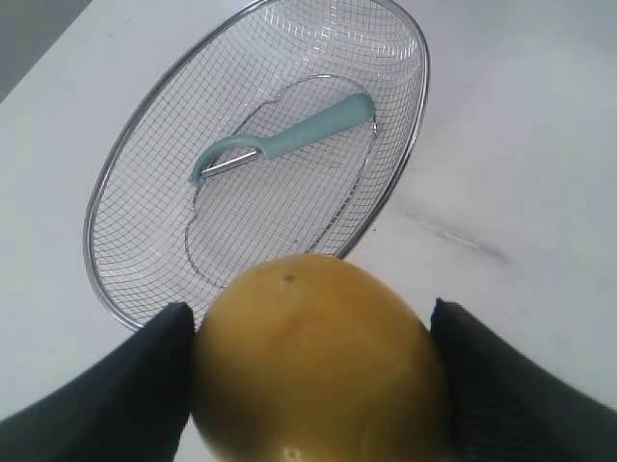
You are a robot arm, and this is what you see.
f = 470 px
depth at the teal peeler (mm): 400
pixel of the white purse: Not in the image
